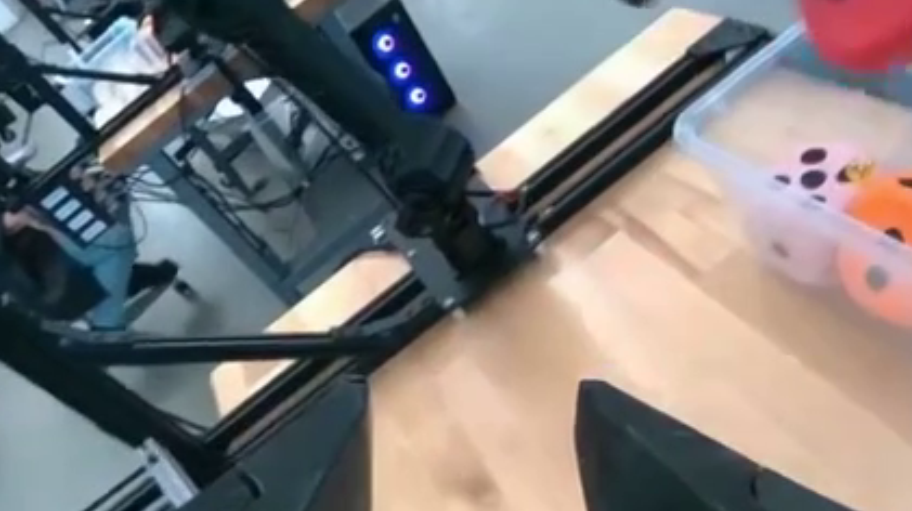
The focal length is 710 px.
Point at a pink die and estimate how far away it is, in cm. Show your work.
Position in the image: (817, 176)
Edges: (782, 271), (827, 145)
Size in pixels = √((827 - 782)² + (271 - 145)²) = 134 px
Actual size ≈ 9.7 cm
Distance from the camera = focal length · actual size / size in pixels = 710 · 9.7 / 134 = 51.4 cm
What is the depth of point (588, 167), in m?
0.751
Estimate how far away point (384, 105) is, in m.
0.615
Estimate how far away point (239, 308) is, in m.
2.495
